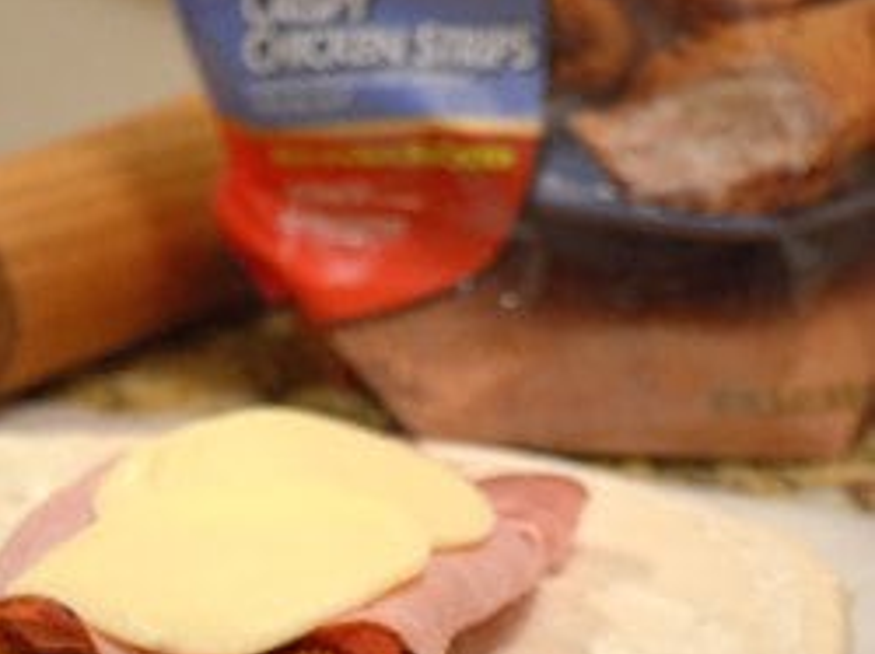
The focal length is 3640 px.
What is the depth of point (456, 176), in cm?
101.4
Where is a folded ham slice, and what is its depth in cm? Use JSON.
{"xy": [365, 631], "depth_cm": 81.9}
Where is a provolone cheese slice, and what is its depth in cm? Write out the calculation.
Position in the image: (253, 533)
Endpoints: (15, 585), (474, 487)
Apparent size = √((474 − 15)² + (585 − 487)²) = 469 px
Physical size ≈ 10.9 cm
Depth = focal length × physical size / apparent size = 3640 × 10.9 / 469 = 84.6 cm
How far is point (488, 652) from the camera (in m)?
0.868
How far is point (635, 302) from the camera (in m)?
1.004
